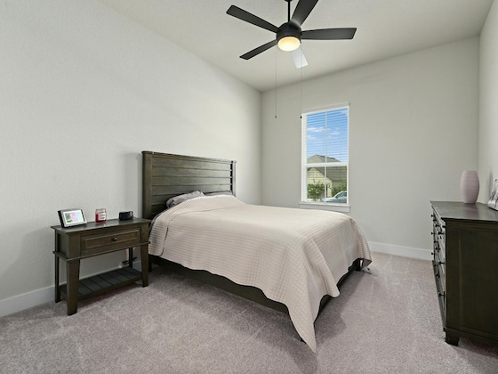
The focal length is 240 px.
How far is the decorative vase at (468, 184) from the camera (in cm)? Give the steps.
Opposite edges: (469, 170), (469, 203)
Actual size ≈ 36.0 cm
Size in pixels = 203 - 170 = 33 px
Distance from the camera = focal length × actual size / size in pixels = 240 × 36.0 / 33 = 261.8 cm
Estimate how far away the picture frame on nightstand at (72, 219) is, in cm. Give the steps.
Opposite edges: (59, 218), (85, 218)
Actual size ≈ 23.5 cm
Size in pixels = 85 - 59 = 26 px
Distance from the camera = focal length × actual size / size in pixels = 240 × 23.5 / 26 = 216.9 cm
